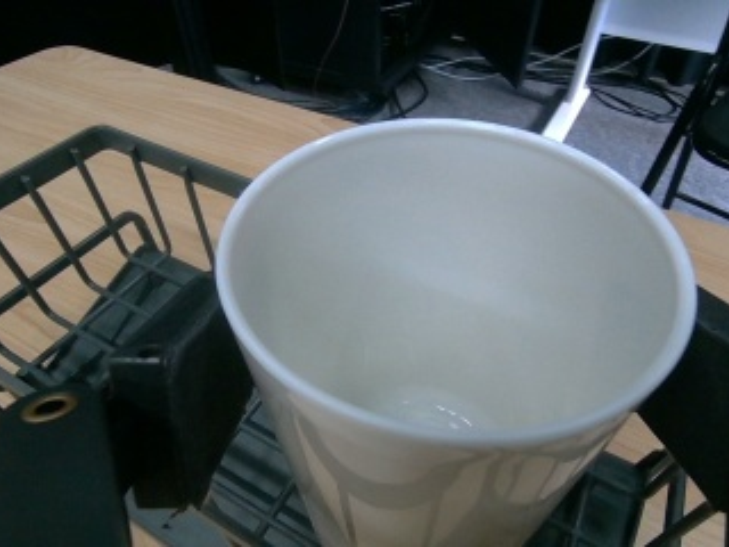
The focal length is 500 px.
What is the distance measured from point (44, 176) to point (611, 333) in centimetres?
19.3

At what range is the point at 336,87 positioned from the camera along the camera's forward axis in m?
1.491

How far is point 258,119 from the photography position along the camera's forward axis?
40.3cm

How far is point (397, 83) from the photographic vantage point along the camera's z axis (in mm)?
1718

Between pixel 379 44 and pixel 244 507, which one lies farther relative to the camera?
pixel 379 44

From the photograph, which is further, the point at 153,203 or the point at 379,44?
the point at 379,44

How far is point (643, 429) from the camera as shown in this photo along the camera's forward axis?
211mm

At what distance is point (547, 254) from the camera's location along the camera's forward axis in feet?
0.313

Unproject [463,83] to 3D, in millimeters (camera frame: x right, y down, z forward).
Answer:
(358, -684, 1761)

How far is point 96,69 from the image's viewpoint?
470 millimetres

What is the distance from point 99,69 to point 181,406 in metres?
0.505

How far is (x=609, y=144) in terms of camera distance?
4.866ft

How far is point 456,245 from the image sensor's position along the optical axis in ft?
0.353

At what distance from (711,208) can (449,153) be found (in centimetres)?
123.0

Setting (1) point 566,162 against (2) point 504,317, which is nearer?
(1) point 566,162

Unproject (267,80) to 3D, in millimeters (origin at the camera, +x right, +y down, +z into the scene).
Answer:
(-295, -592, 1531)

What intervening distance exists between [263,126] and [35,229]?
17.3 cm

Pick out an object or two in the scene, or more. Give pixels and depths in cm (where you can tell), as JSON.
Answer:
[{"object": "thin paper cup", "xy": [454, 331], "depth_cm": 12.4}, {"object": "wire basket", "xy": [48, 260]}]
